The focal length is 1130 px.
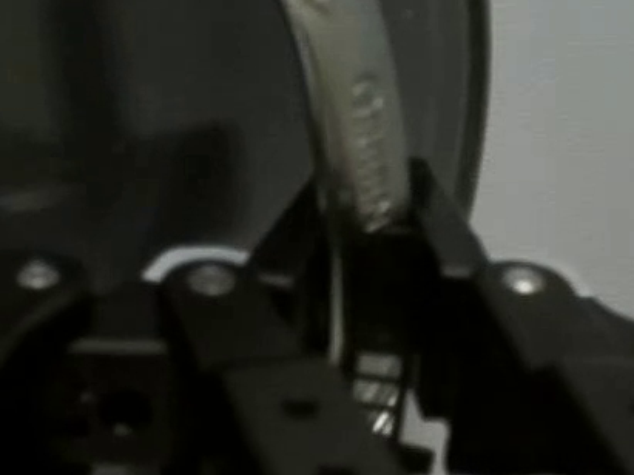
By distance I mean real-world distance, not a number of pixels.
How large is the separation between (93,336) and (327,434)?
32 mm

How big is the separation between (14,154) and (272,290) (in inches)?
2.65

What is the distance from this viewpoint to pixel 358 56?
144 millimetres

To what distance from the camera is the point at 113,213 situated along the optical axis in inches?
7.77

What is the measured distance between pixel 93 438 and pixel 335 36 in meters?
0.060

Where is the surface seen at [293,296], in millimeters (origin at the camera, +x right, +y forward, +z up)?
(-3, 140, -7)

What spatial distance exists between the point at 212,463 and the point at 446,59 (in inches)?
4.79

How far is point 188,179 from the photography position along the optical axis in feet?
0.654

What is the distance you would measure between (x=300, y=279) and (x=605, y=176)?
0.268 metres

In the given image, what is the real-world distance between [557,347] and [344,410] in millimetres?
29

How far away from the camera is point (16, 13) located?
174 millimetres

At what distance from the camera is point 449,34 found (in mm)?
212

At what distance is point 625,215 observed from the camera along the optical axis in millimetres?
391

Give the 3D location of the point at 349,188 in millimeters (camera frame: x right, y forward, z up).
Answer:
(4, 149, 6)

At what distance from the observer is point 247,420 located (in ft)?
0.335

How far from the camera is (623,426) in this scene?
104mm

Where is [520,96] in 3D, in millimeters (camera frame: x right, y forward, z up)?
(69, 400, 49)

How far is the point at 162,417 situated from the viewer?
113 millimetres
